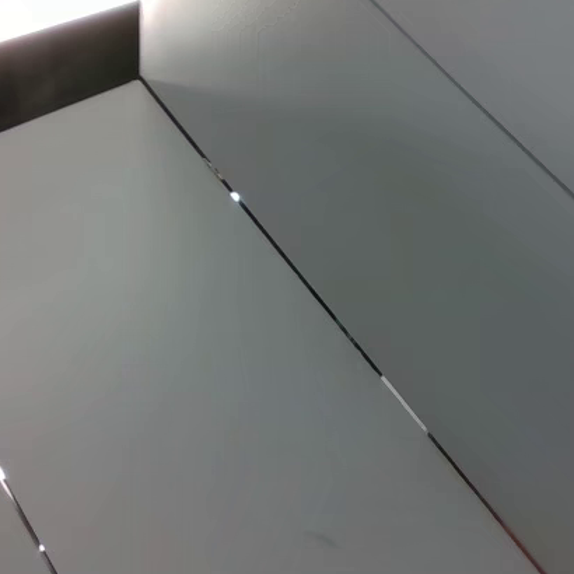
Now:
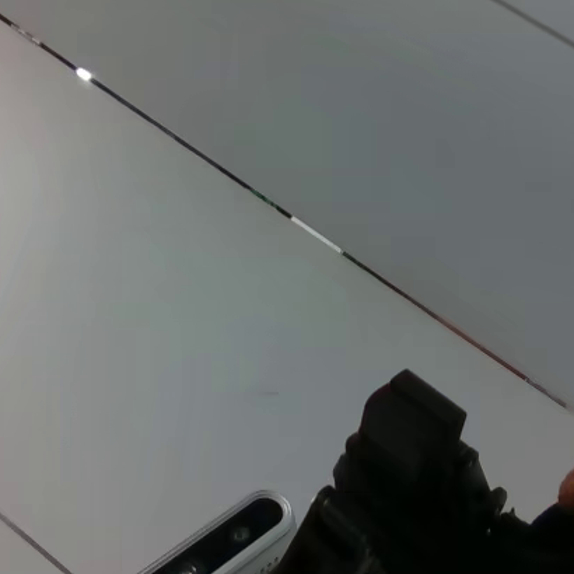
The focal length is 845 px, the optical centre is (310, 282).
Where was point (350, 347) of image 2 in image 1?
[408, 523]
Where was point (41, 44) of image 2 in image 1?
[223, 179]
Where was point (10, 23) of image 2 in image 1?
[203, 156]
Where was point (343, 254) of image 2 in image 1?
[428, 434]
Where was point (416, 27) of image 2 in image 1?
[557, 259]
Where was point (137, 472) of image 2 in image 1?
[183, 572]
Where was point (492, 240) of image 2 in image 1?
[572, 462]
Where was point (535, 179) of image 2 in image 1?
out of view
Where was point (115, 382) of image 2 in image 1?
[189, 483]
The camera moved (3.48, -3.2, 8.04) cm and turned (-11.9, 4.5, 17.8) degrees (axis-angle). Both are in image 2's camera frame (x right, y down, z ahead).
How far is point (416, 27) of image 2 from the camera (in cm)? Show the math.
Same point in image 1: (557, 259)
Lens distortion: small
Without the rotation = (557, 259) rotated by (11.9, -4.5, -17.8) degrees = (448, 18)
Disparity in x = 448 - 416 = 32 px
Pixels from centre = 448 - 310 = 138 px
Depth = (focal length * move right - pixels from centre * move ahead) / disparity = (845 * 3.48 - 138 * 8.04) / 32 = (2940.6 - 1109.52) / 32 = 1831.08 / 32 = 57.2 cm
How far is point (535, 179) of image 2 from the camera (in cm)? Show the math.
Same point in image 1: out of view, so can't triangulate
Depth: about 60.9 cm
